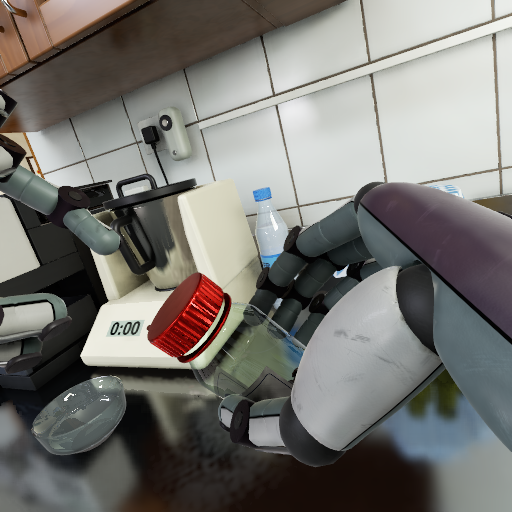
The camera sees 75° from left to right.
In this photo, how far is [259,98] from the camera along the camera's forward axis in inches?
29.24

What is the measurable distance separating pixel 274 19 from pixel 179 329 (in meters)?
0.685

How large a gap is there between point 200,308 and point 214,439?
0.301m

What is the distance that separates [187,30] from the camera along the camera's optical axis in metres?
0.580

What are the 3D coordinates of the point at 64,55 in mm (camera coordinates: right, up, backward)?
(-317, 332, -552)

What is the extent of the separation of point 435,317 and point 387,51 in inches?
28.25

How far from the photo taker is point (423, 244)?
0.268 ft

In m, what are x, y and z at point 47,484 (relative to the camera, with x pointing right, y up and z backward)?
(-0.238, -0.261, -0.381)

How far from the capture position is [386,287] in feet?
0.265

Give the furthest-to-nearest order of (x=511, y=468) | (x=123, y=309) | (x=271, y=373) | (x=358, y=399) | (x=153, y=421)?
(x=123, y=309) > (x=153, y=421) > (x=511, y=468) > (x=271, y=373) > (x=358, y=399)

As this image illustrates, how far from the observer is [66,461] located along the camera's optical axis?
1.341ft

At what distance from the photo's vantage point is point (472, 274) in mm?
66

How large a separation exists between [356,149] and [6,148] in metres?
0.685

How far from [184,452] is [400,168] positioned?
63.6 centimetres

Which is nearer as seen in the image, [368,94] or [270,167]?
[368,94]

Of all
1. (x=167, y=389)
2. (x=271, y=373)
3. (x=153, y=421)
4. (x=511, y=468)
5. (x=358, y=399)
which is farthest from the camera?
(x=167, y=389)

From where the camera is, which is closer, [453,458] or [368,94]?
[453,458]

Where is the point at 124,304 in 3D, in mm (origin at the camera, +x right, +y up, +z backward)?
(-247, -91, -627)

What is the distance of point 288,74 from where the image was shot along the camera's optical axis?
70.4cm

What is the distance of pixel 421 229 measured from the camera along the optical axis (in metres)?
0.085

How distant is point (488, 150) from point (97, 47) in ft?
2.359

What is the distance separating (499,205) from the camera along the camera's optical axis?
63.7 cm

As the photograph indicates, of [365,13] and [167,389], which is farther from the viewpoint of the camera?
[365,13]
